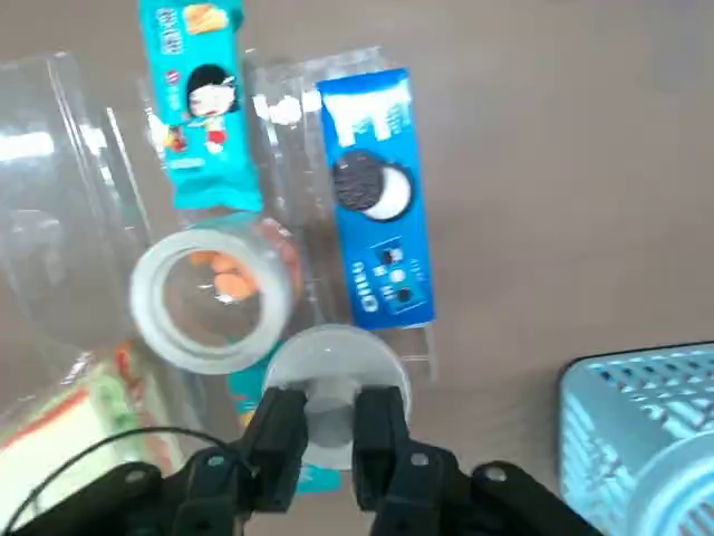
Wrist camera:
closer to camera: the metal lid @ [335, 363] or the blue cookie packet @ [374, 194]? The metal lid.
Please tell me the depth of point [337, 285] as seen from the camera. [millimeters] 395 mm.
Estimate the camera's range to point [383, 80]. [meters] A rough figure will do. 0.27 m.
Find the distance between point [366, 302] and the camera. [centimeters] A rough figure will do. 31 cm.
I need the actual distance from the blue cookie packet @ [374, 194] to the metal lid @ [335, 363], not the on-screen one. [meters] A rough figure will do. 0.16 m.
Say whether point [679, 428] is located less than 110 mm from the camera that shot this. Nope.
